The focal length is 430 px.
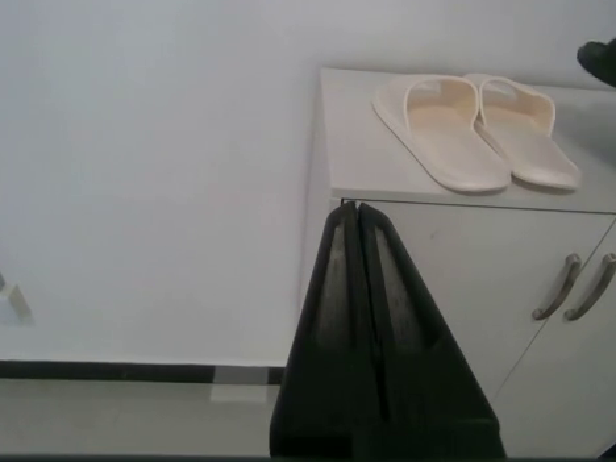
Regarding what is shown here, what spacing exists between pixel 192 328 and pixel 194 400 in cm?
16.7

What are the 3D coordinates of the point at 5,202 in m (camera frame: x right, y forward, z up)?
(-0.392, 0.567, 0.038)

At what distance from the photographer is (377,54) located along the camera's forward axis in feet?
1.552

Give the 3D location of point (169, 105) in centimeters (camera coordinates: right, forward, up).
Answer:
(-15.9, 49.8, 14.4)

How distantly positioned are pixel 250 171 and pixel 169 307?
0.289 meters

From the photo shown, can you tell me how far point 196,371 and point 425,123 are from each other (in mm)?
646

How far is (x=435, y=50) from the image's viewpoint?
18.65 inches

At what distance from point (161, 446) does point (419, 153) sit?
2.248 ft

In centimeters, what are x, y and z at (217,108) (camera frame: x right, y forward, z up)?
(-10.4, 50.2, 14.2)

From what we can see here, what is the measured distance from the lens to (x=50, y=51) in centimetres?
45.9

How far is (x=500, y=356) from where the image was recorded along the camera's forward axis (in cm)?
42.2

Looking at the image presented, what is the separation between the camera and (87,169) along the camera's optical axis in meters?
0.541

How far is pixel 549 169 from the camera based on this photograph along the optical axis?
301 millimetres

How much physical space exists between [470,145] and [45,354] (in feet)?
2.566

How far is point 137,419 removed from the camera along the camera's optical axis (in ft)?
2.517

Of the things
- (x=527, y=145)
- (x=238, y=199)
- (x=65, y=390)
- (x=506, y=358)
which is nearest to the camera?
(x=527, y=145)

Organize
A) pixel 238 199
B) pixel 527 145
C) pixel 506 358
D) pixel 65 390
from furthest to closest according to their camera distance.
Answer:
pixel 65 390
pixel 238 199
pixel 506 358
pixel 527 145

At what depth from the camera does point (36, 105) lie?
49.2 cm

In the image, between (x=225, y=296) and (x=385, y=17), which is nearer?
(x=385, y=17)

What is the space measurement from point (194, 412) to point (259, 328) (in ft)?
0.702

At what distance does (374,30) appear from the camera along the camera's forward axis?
1.504ft

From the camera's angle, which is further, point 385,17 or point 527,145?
point 385,17

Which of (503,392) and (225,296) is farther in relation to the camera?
(225,296)
